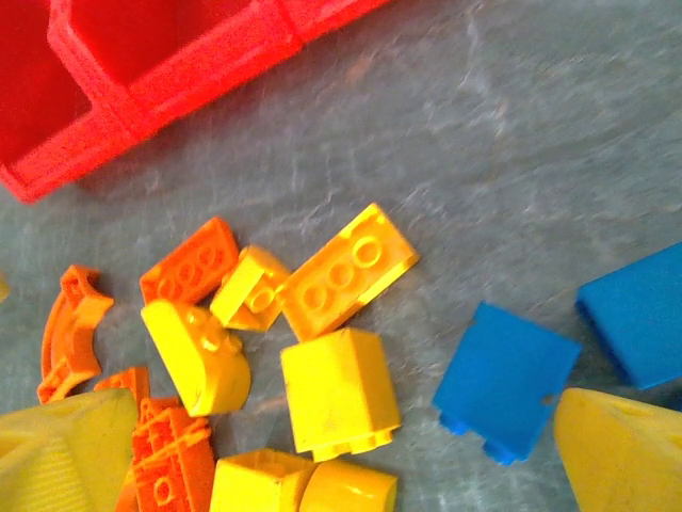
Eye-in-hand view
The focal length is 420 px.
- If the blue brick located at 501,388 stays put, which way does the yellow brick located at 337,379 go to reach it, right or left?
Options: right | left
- right
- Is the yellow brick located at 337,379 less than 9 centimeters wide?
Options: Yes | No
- Yes
